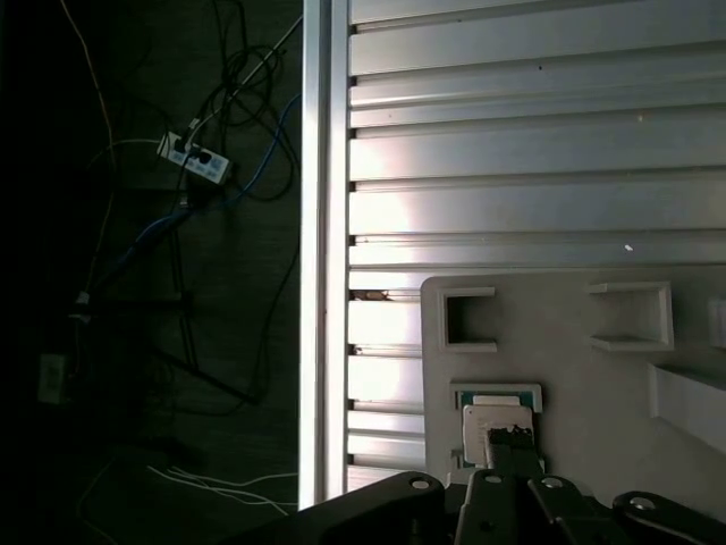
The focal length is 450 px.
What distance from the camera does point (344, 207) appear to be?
0.323 metres

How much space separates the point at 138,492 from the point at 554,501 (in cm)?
143.7

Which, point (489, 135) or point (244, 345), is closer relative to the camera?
point (489, 135)

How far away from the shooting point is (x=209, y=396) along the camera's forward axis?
3.955 feet

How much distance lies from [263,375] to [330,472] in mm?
889

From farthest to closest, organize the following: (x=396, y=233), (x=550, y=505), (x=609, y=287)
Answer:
(x=396, y=233), (x=609, y=287), (x=550, y=505)

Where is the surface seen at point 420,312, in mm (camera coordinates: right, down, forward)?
(41, 22, 309)

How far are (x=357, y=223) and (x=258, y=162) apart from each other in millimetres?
959

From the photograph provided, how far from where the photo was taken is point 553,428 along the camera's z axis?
0.278 m

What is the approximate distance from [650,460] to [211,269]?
3.695ft

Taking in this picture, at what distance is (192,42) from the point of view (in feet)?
4.144

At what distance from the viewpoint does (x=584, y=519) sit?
0.294ft

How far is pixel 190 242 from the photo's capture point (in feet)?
4.076

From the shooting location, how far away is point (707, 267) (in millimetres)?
261

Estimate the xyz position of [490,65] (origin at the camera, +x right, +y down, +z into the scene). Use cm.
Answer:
(8.8, -14.7, 30.4)

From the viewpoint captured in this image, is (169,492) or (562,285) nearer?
(562,285)

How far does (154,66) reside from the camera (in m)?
1.292
